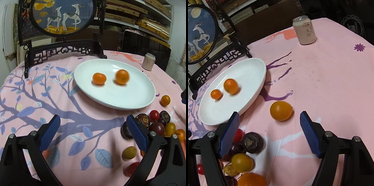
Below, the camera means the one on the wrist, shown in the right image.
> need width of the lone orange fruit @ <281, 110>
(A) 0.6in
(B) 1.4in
B
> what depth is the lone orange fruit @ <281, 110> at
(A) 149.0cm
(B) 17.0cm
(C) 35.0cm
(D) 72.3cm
B
